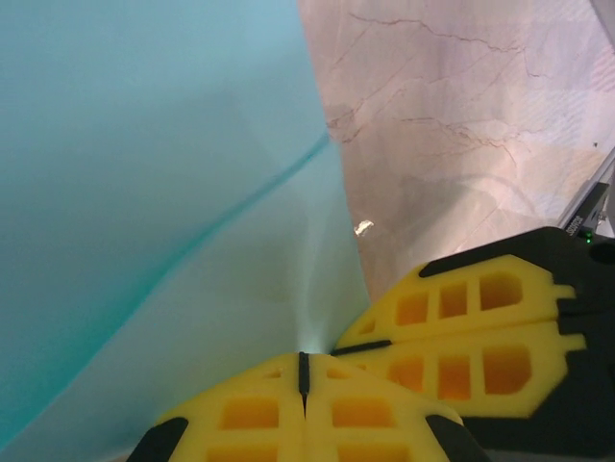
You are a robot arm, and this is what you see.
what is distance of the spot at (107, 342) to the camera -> Roughly 62mm from the viewpoint.
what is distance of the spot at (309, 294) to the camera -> Roughly 94mm from the viewpoint.
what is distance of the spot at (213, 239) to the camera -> Roughly 71mm from the viewpoint.
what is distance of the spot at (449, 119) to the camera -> Roughly 122mm from the viewpoint.
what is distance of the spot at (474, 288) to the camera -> Roughly 95mm from the viewpoint.
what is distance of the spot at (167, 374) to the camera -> Roughly 68mm from the viewpoint.
